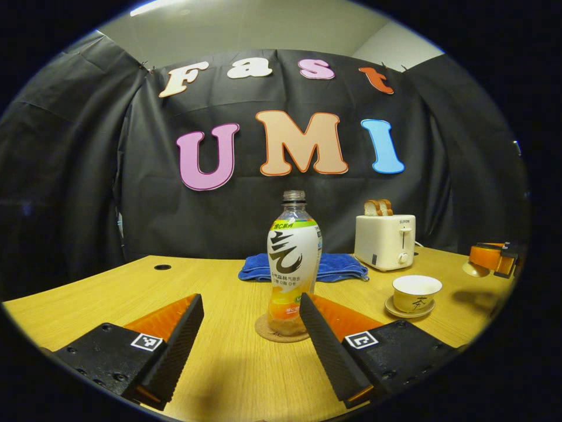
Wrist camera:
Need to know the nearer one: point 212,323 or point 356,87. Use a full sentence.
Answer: Between point 212,323 and point 356,87, the one more in the foreground is point 212,323.
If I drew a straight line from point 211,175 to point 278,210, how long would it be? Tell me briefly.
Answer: Straight-line distance, point 211,175 to point 278,210: 0.341 metres.
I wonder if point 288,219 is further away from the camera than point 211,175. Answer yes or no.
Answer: No
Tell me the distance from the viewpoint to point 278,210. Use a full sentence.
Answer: Looking through the camera, point 278,210 is about 0.772 metres away.
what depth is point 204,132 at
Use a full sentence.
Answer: By my estimate, point 204,132 is 0.771 metres from the camera.
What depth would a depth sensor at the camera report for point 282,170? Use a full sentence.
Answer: The camera sees point 282,170 at a depth of 0.756 metres.
